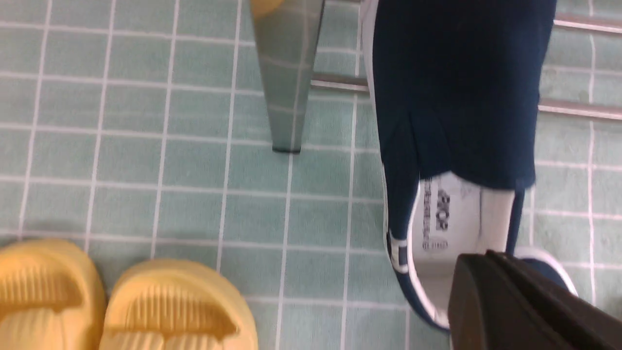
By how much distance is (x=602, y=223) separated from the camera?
0.344m

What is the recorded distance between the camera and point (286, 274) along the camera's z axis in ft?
1.069

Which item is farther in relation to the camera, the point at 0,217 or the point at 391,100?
the point at 0,217

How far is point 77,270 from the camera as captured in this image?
11.73 inches

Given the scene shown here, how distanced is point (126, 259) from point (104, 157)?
0.078 metres

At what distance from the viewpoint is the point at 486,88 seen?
0.688 ft

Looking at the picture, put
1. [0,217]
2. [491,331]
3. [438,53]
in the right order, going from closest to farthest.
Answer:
[491,331] → [438,53] → [0,217]

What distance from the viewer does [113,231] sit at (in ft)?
1.058

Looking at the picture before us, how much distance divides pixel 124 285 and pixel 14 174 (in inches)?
4.85

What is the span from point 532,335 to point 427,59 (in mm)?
156

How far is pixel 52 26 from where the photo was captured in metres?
0.337

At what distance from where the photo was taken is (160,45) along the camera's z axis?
340mm

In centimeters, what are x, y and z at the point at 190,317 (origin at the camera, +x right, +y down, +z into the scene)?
(-8.3, 9.3, 29.9)

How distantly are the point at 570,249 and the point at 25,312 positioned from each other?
1.268 feet

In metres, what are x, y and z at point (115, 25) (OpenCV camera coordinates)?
(-0.153, -0.120, 0.340)

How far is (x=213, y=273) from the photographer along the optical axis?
0.302 meters

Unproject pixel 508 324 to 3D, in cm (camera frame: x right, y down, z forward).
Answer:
(3.9, 2.9, 8.7)

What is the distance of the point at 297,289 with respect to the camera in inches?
12.80

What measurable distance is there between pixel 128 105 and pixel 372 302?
236 millimetres

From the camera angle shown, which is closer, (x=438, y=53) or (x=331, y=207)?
(x=438, y=53)

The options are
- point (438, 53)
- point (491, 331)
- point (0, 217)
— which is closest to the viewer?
point (491, 331)

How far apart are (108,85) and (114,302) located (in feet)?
0.527
